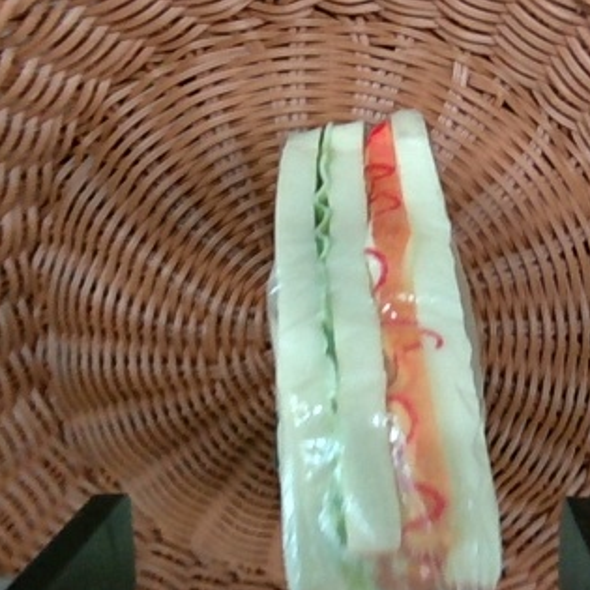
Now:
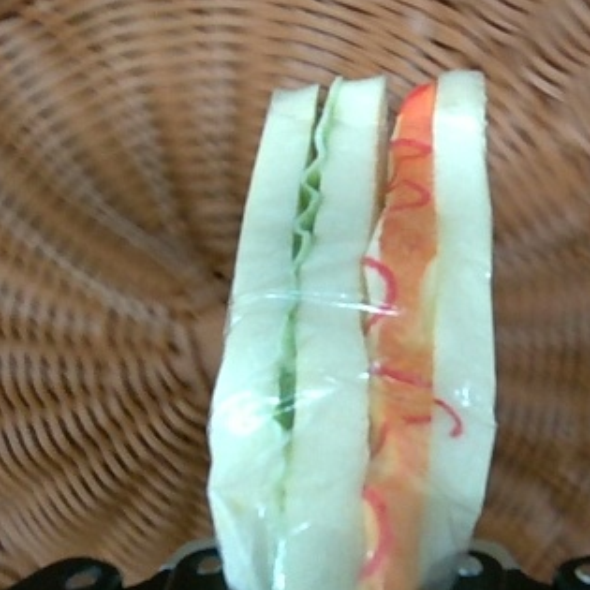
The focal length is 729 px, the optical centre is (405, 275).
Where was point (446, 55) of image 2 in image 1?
[481, 98]
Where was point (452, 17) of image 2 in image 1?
[487, 68]
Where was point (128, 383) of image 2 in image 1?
[232, 373]
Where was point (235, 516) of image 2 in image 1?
moved
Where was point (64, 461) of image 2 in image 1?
[180, 439]
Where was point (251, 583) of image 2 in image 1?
moved
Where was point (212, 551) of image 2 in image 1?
on the gripper
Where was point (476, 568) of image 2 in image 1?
on the gripper
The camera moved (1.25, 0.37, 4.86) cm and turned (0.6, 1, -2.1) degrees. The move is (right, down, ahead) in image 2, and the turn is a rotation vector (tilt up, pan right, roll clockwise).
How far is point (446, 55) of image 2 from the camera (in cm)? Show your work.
In image 1: (481, 98)
Lens distortion: small
Corrected for the turn = (481, 98) rotated by (-0.6, -1, 2.1) degrees = (474, 109)
Shift in y = 109 − 55 = 54 px
Pixels from centre = 109 − 275 = -166 px
Depth = (focal length × move down − pixels from centre × move ahead) ÷ shift = (729 × 0.37 − (-166) × 4.86) ÷ 54 = (269.73 − (-806.76)) ÷ 54 = 1076.49 ÷ 54 = 19.9 cm
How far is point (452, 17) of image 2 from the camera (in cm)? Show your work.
In image 1: (487, 68)
Lens distortion: small
Corrected for the turn = (487, 68) rotated by (-0.6, -1, 2.1) degrees = (481, 79)
Shift in y = 79 − 17 = 62 px
Pixels from centre = 79 − 275 = -196 px
Depth = (focal length × move down − pixels from centre × move ahead) ÷ shift = (729 × 0.37 − (-196) × 4.86) ÷ 62 = (269.73 − (-952.56)) ÷ 62 = 1222.29 ÷ 62 = 19.7 cm
